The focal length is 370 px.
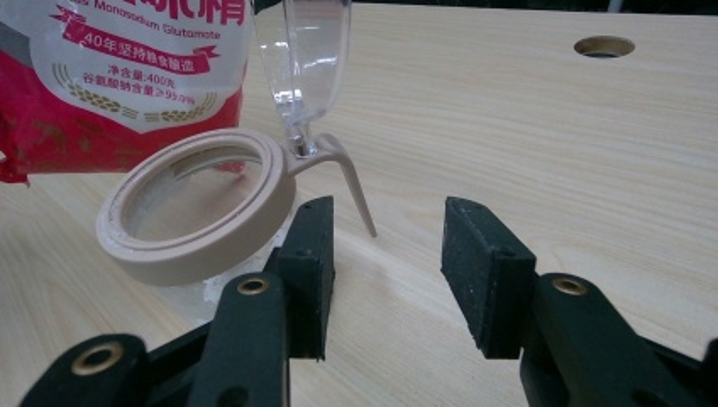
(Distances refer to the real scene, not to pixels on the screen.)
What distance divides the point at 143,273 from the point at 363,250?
0.415 ft

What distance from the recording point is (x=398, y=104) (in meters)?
0.342

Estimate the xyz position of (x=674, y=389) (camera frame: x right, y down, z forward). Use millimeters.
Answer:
(41, 24, 47)

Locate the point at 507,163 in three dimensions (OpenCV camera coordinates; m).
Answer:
(0.105, -0.028, 0.260)

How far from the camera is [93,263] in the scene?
0.866ft

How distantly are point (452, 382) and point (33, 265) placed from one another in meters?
0.310

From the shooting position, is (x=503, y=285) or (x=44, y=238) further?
(x=44, y=238)

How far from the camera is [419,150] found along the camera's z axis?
28.9 cm

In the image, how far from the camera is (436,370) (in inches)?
6.72

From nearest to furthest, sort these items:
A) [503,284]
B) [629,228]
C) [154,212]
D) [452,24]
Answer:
[503,284] → [154,212] → [629,228] → [452,24]

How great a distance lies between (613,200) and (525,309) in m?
0.190

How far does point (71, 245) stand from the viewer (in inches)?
11.19

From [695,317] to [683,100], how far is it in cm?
19.0

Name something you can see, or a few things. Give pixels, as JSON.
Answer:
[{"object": "clear flip lid", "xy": [302, 51]}]

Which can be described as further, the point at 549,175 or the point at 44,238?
the point at 44,238

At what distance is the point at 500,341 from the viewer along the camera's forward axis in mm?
78

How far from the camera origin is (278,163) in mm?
150

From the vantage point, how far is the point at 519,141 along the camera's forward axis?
27.4cm
